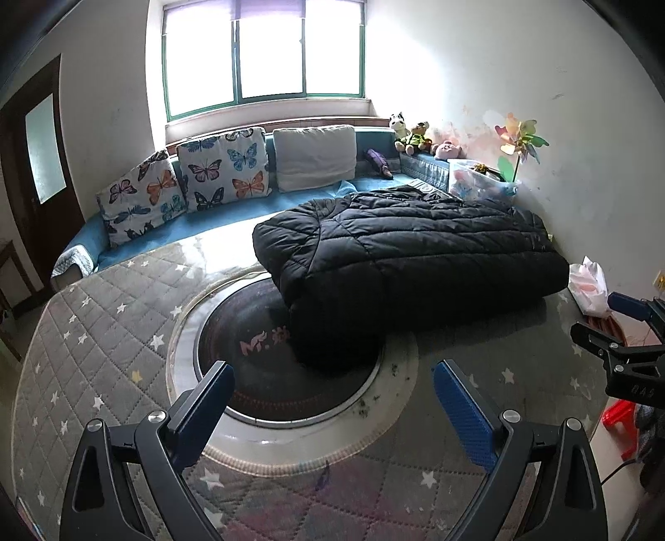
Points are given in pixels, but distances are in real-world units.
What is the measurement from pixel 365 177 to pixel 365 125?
818 mm

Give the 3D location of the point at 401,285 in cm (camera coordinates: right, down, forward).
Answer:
(8.8, -0.4, 31.6)

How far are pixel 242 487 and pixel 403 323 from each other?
0.949 ft

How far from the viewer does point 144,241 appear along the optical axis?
1.411 m

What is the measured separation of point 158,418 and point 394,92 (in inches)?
130.24

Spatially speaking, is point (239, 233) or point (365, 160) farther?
point (365, 160)

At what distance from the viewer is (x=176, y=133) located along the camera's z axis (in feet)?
6.782

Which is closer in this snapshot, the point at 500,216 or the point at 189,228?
the point at 500,216

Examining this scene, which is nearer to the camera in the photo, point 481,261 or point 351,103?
point 481,261

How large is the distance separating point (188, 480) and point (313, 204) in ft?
1.562

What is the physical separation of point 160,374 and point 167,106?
10.816 feet

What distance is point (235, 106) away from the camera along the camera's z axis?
7.195ft

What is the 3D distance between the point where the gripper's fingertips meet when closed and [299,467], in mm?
187

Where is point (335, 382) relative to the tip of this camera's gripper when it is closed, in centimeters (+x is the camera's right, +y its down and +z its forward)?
(0.5, 8.7, 18.4)

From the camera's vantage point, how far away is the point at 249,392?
300 mm

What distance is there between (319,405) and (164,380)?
230 mm

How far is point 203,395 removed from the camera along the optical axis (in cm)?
8.1

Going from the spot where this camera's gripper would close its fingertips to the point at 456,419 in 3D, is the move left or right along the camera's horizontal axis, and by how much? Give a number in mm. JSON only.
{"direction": "right", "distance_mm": 51}

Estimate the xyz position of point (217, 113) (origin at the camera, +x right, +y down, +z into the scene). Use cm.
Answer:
(-129.6, -198.2, 215.2)

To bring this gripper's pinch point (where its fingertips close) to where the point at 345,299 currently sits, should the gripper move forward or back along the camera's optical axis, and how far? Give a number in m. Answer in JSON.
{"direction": "forward", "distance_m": 0.180}

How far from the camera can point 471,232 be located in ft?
1.261

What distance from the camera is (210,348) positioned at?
352 mm

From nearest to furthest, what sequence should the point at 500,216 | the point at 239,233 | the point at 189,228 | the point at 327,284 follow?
1. the point at 327,284
2. the point at 500,216
3. the point at 239,233
4. the point at 189,228

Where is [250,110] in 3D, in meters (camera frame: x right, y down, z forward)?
(-0.938, -2.048, 2.277)

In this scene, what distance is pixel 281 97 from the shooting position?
2450 mm

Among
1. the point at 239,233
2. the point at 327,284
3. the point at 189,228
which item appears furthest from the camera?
the point at 189,228

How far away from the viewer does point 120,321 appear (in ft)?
1.236
